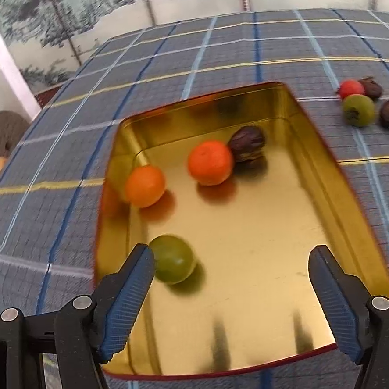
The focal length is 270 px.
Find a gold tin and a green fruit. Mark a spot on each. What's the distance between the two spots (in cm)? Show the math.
Gold tin: at (321, 161), depth ≈ 21.1 cm
Green fruit: at (172, 258), depth ≈ 17.2 cm
Offset across the image ≈ 13.2 cm
Depth offset = 21.1 − 17.2 = 3.9 cm
Total distance = √(offset across the image² + depth offset²) = √(13.2² + 3.9²) = 13.8 cm
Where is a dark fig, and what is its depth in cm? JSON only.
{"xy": [248, 143], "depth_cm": 23.7}
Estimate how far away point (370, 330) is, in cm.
6.2
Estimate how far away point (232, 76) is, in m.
0.372
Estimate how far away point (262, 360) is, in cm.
14.5
